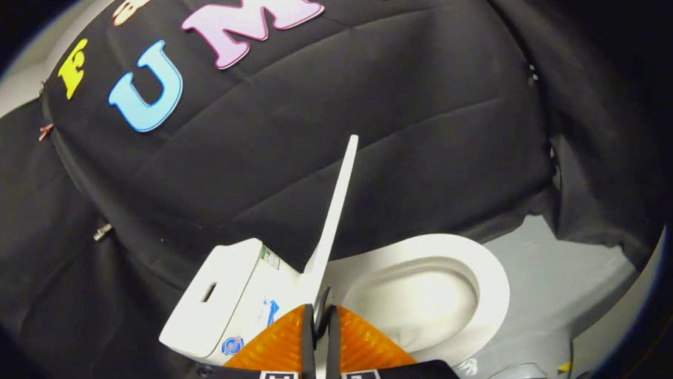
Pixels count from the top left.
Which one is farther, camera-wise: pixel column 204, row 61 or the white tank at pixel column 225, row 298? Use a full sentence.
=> Of the two, pixel column 204, row 61 and the white tank at pixel column 225, row 298, the farther is pixel column 204, row 61.
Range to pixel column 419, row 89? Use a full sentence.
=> In camera coordinates, pixel column 419, row 89 has a depth of 58.4 cm.
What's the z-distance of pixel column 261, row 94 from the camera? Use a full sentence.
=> The distance between the camera and pixel column 261, row 94 comes out to 59.7 cm.
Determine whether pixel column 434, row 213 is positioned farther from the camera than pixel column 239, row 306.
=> yes
